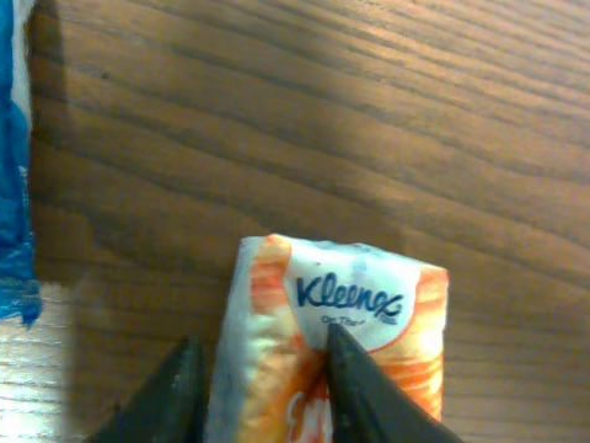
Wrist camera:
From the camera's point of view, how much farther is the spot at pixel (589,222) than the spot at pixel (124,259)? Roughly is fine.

0.06 m

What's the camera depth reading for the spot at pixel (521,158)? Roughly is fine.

0.15 m

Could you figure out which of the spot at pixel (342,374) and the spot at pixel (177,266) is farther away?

the spot at pixel (177,266)

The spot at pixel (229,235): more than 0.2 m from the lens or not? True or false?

false

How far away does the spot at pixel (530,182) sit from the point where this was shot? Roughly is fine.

0.15 m

